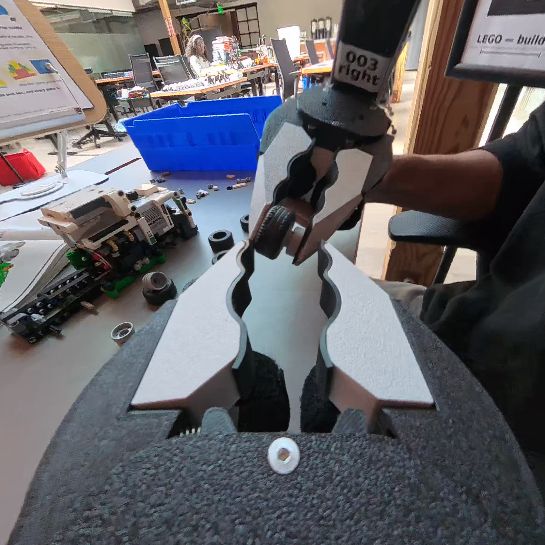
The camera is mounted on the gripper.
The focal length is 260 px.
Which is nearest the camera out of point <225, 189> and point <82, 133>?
point <225, 189>

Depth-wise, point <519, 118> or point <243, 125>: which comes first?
point <243, 125>

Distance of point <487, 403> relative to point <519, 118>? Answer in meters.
4.230 m

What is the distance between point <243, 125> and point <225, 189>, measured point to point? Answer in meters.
0.119 m

